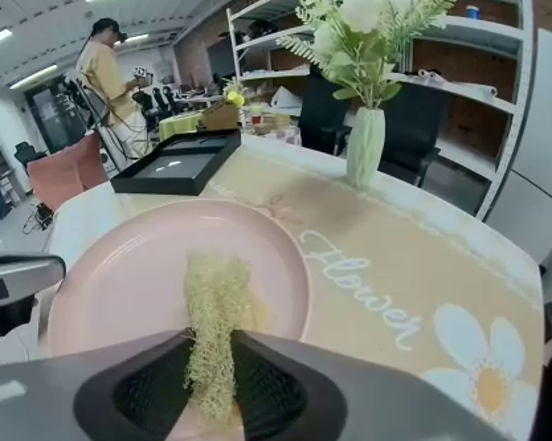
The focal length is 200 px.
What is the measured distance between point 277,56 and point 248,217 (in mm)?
3243

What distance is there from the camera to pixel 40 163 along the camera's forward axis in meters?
0.690

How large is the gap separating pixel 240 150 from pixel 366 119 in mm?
317

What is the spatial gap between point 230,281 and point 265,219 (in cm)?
11.9

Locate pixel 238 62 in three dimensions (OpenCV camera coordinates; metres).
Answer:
(-0.377, -2.188, 2.370)

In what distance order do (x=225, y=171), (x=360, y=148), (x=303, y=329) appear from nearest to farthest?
(x=303, y=329) → (x=360, y=148) → (x=225, y=171)

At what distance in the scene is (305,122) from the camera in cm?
163.0

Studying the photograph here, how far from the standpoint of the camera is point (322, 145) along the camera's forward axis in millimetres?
1399

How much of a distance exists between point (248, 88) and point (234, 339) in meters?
3.017

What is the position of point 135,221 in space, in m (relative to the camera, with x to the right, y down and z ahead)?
(-0.184, 0.000, 0.222)

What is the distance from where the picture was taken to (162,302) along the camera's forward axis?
0.532ft

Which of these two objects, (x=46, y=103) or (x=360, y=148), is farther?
(x=46, y=103)

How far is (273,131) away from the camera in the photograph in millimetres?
1167

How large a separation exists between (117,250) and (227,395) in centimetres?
21.8

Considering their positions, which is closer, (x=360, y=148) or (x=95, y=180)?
(x=360, y=148)

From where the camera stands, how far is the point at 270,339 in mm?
93

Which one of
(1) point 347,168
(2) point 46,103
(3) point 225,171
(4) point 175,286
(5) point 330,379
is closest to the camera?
(5) point 330,379

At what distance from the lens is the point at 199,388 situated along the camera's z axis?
0.085 metres

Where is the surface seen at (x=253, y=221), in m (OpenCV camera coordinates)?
(-0.026, 0.001, 0.236)

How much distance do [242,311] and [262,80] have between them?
117.60 inches

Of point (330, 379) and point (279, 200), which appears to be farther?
point (279, 200)

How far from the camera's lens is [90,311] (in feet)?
0.436

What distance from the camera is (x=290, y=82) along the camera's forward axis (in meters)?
2.288
